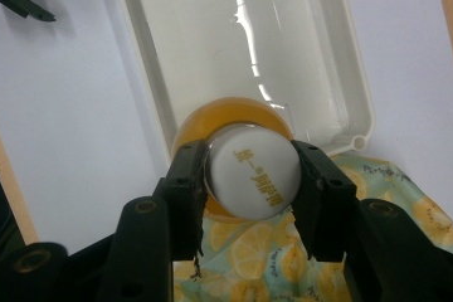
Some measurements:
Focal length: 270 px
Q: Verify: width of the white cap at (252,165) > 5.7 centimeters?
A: No.
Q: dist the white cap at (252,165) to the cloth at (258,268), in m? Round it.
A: 0.15 meters.
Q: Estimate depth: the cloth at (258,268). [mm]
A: 211 millimeters.
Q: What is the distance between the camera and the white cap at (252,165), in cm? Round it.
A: 9 centimeters.
